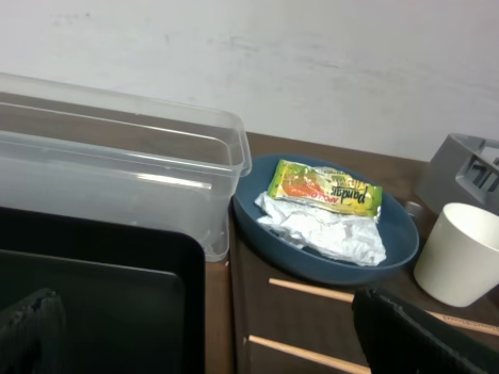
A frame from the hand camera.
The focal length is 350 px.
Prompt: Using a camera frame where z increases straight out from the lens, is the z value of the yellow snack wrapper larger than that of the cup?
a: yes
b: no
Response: a: yes

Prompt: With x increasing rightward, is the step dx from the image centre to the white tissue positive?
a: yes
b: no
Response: a: yes

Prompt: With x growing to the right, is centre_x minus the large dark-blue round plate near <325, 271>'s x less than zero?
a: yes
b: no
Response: a: yes

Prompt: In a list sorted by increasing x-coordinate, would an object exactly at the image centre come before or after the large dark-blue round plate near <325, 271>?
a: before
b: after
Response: a: before

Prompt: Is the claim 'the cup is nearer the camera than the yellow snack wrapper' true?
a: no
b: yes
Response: b: yes

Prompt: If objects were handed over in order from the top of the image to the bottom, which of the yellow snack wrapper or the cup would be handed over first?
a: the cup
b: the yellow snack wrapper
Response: b: the yellow snack wrapper

